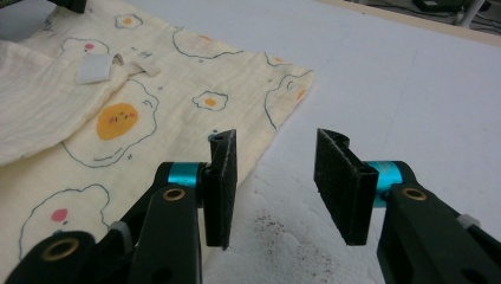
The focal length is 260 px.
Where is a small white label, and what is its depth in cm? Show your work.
Location: (93, 70)
Edge pixels: (79, 68), (110, 68)
Span in pixels = 110 - 79 = 31 px
Actual span ≈ 3.0 cm
Depth = focal length * actual span / span in pixels = 260 * 3.0 / 31 = 25.2 cm
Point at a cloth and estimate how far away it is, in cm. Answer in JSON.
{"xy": [148, 101], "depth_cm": 21.0}
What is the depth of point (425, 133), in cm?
18.7
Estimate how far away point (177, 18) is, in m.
0.30
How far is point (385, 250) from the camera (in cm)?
7.2
